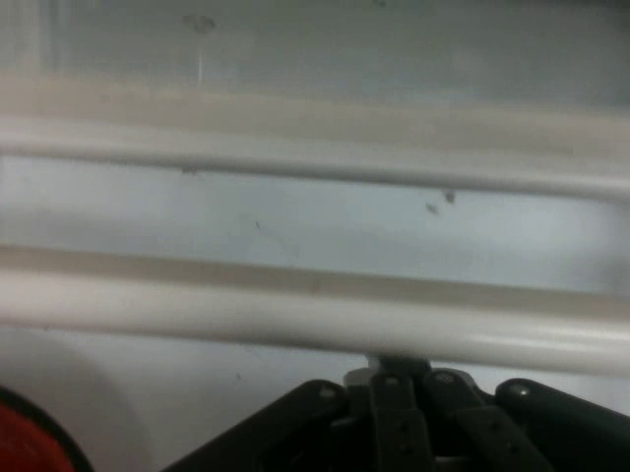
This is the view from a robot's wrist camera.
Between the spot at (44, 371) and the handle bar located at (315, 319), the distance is 16.4 cm.
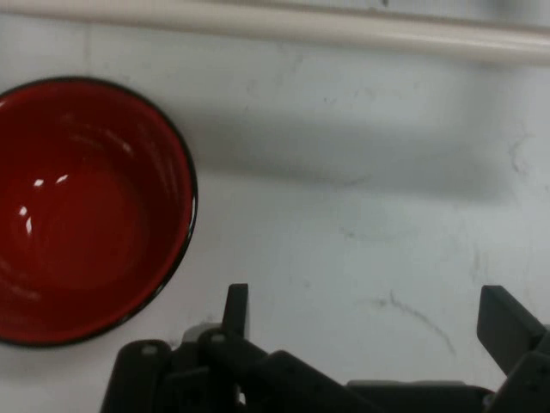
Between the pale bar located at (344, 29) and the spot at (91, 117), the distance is 16.6 cm.
